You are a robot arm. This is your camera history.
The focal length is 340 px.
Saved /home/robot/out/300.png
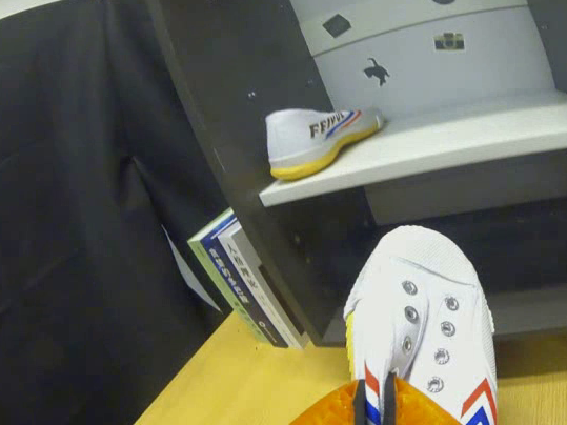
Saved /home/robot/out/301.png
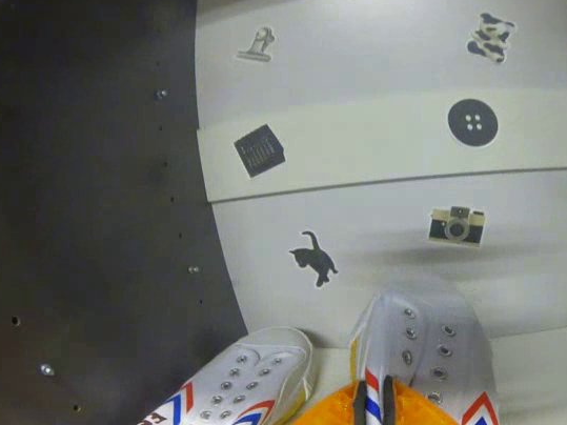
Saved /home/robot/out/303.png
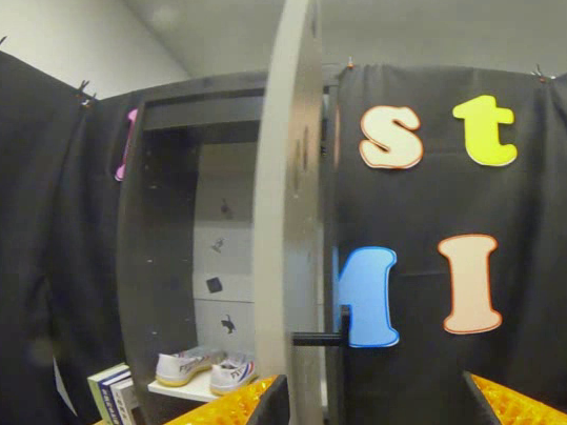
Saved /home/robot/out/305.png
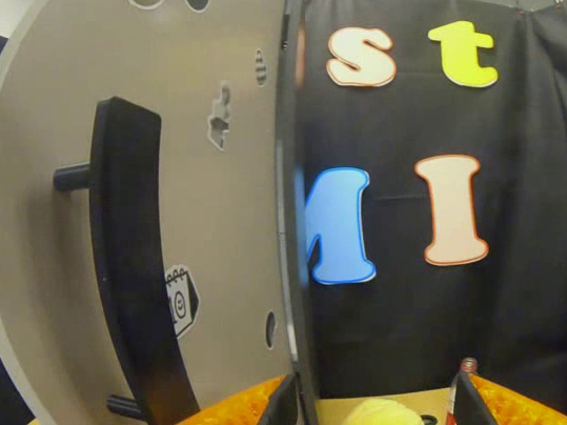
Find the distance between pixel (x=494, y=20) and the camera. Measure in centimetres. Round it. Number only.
69
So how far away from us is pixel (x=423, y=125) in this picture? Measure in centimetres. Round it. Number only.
69
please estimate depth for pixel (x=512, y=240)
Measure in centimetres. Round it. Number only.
63
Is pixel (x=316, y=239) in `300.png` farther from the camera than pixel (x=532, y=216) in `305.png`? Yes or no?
no
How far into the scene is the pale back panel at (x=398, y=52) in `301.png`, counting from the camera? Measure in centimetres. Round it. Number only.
23
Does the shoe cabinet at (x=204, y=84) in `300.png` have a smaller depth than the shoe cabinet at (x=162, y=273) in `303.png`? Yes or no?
yes
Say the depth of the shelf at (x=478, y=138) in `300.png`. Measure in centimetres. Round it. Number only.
24
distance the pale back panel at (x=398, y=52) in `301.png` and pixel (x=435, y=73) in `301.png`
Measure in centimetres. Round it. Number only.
3
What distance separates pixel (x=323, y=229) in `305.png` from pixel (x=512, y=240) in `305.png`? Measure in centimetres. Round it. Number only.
42
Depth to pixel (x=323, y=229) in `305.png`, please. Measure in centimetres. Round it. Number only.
70
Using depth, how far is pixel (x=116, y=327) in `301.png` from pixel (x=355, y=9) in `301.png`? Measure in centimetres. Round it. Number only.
31
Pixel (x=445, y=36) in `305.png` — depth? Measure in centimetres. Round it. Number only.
71
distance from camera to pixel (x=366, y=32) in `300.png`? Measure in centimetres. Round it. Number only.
45
